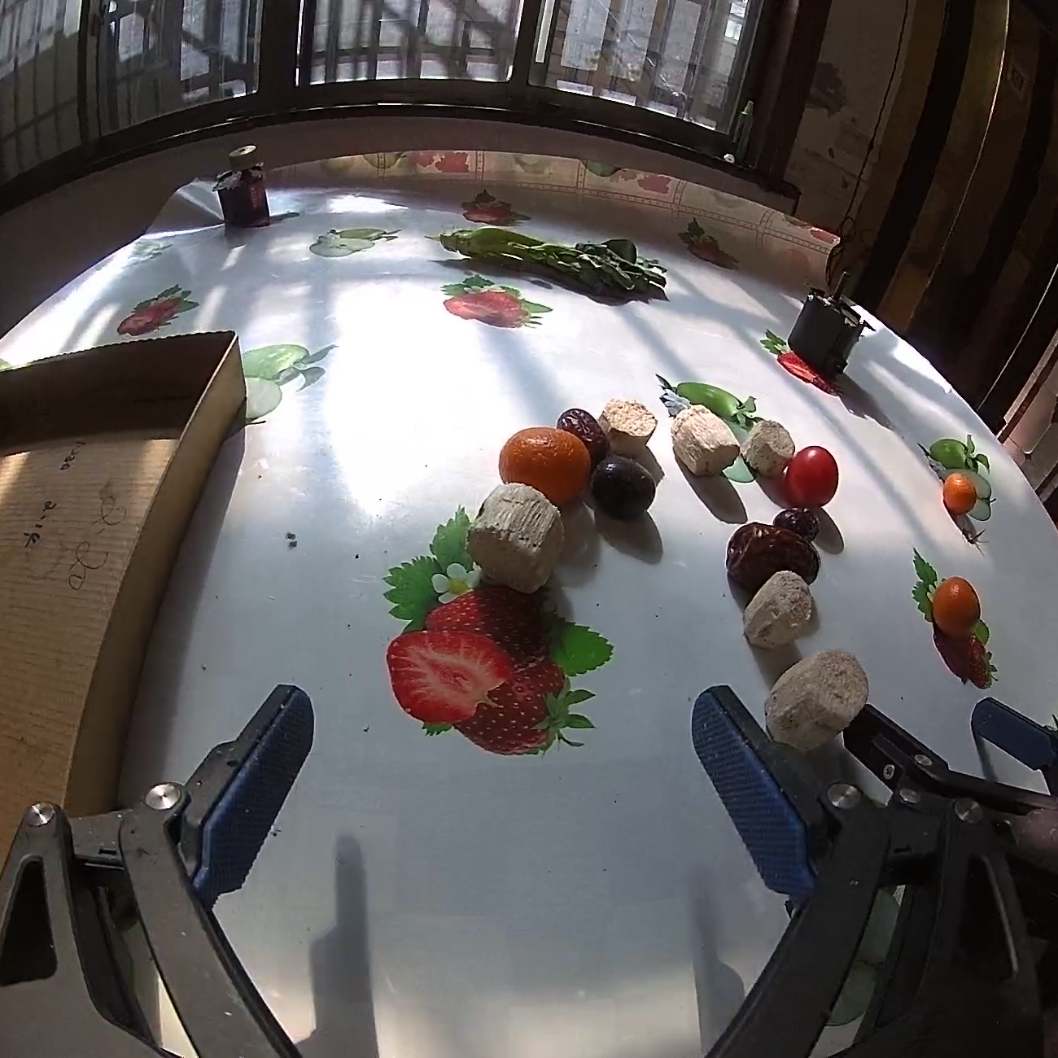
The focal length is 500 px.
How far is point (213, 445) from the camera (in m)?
0.194
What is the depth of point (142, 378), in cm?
20.6
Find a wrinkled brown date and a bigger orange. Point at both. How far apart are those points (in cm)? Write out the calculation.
Wrinkled brown date: pixel (760, 548), depth ~ 17.9 cm
Bigger orange: pixel (544, 456), depth ~ 18.4 cm
Offset in the image plane ~ 9.2 cm
Depth offset = 18.4 - 17.9 = 0.5 cm
Total distance = sqrt(offset in the image plane**2 + depth offset**2) = sqrt(9.2**2 + 0.5**2) = 9.2 cm
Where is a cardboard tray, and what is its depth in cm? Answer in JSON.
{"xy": [114, 435], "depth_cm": 19.9}
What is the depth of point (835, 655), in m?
0.143
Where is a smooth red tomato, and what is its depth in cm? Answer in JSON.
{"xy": [810, 479], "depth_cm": 21.5}
